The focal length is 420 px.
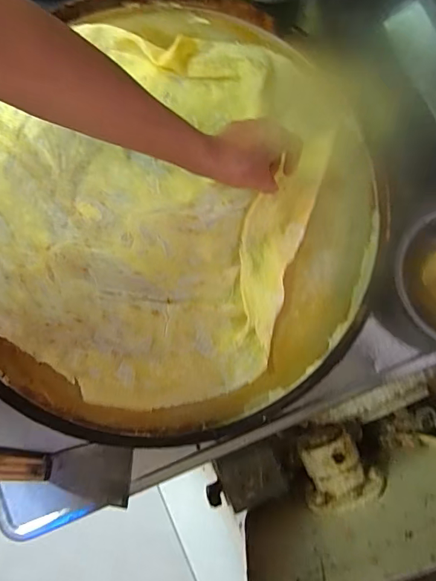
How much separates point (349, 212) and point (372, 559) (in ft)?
1.293

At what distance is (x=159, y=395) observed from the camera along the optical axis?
46.6 centimetres

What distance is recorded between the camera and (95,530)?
4.319 feet

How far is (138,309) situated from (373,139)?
1.123 ft

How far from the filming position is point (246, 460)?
66.5 centimetres

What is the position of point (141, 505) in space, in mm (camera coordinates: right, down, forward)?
(-238, 661, 1326)

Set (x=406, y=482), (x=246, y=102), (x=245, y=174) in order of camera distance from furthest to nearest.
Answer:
(x=406, y=482), (x=246, y=102), (x=245, y=174)

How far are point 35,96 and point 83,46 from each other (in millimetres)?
50

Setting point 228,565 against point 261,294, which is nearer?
point 261,294

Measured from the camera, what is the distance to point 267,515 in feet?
2.152

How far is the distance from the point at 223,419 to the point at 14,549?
1.181 metres

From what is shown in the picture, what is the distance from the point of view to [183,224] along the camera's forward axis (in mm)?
485

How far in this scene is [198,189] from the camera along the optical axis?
487 millimetres

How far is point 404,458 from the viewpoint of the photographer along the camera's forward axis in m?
0.697

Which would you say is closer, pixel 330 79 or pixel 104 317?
pixel 104 317

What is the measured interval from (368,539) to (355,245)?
1.170 ft

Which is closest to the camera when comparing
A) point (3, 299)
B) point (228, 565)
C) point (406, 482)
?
point (3, 299)

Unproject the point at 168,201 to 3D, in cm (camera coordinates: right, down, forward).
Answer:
(-5.8, -10.4, 48.6)

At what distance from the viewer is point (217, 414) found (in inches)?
18.54

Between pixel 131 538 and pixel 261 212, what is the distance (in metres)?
1.172

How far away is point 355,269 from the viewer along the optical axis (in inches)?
19.67

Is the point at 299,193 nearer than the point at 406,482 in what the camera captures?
Yes

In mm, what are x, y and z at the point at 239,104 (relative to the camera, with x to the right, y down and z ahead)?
(26, -228, 508)
